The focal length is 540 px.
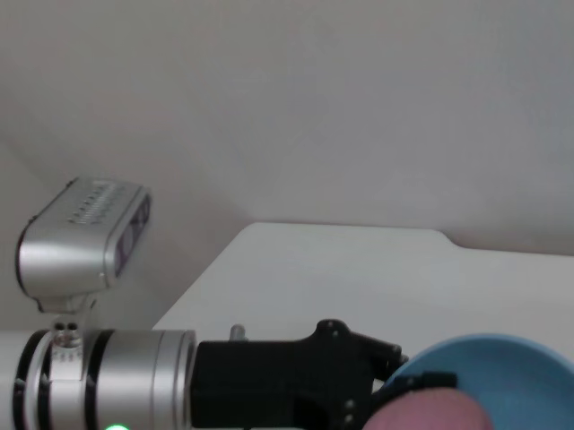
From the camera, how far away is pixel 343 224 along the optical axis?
0.696 meters
